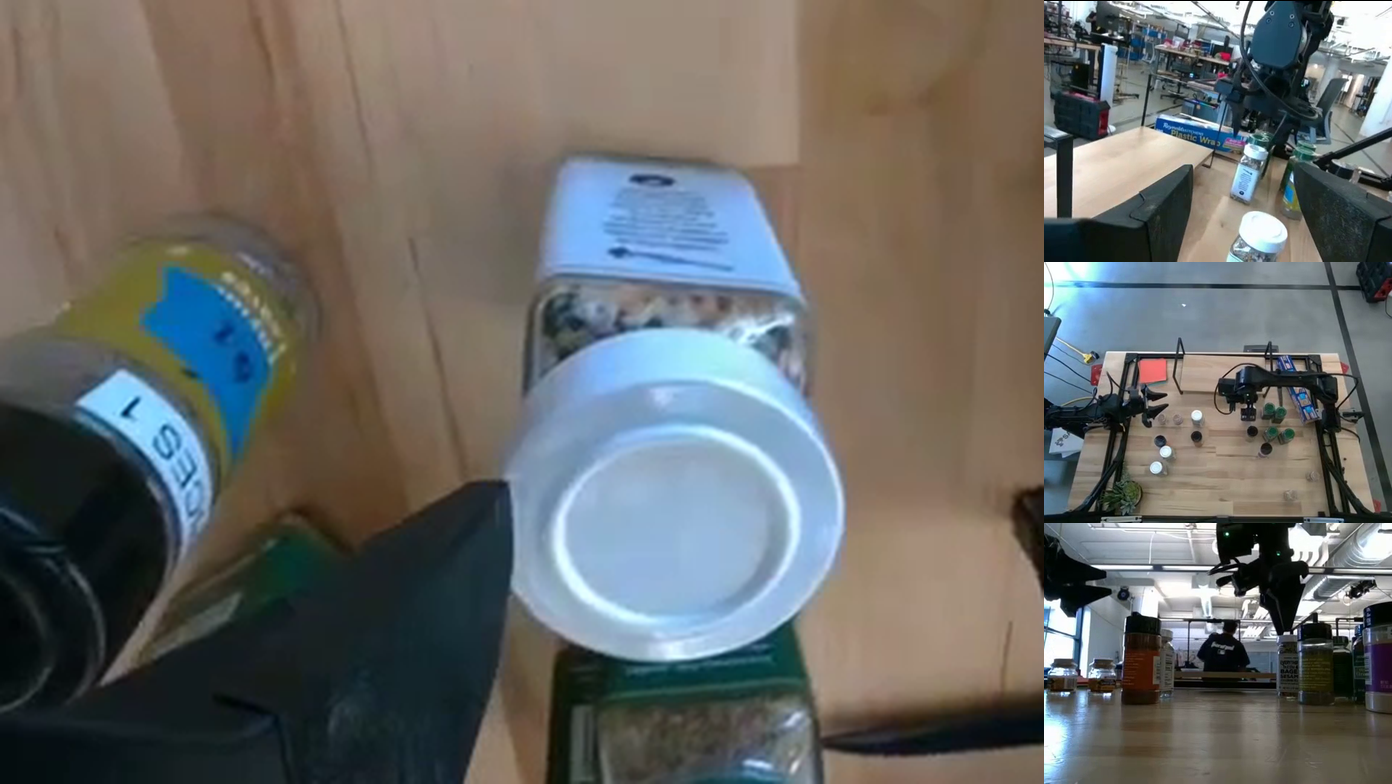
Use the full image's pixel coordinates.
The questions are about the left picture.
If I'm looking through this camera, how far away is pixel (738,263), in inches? about 5.6 in
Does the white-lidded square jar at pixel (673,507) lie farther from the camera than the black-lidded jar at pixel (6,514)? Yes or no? no
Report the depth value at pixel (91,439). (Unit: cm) about 14.8 cm
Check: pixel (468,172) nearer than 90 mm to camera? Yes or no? no
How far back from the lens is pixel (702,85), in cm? about 19.4 cm
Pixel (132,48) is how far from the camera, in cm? about 20.2 cm
